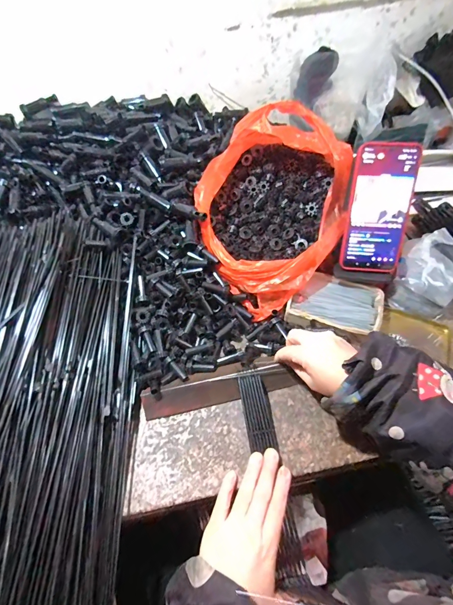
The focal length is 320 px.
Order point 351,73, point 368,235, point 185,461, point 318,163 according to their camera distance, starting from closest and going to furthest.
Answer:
1. point 185,461
2. point 368,235
3. point 318,163
4. point 351,73

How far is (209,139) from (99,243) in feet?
0.879

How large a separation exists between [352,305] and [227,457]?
0.892ft

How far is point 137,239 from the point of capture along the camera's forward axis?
461 mm

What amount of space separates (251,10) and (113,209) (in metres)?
0.416

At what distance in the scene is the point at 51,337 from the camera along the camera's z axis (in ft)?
1.233

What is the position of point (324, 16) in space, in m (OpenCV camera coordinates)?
(0.174, -0.505, 0.559)

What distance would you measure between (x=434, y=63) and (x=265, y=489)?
785 mm

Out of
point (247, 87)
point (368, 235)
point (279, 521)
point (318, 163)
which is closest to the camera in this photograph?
point (279, 521)

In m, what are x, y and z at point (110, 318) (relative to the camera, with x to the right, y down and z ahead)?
(-0.153, 0.021, 0.419)

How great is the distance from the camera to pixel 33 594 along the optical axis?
11.23 inches

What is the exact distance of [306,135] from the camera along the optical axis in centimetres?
44.8

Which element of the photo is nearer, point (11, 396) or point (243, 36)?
point (11, 396)

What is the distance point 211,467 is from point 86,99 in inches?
26.30

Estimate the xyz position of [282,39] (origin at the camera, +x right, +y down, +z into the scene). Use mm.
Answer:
(102, -480, 578)

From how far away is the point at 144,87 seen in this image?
59.3 cm

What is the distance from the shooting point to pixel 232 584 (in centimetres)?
27.7

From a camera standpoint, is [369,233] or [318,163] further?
[318,163]

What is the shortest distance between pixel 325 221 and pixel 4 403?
43.9 cm

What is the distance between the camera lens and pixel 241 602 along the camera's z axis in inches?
10.46

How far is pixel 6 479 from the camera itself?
306 millimetres

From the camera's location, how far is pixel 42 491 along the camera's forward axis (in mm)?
319

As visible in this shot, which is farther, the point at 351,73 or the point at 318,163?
the point at 351,73
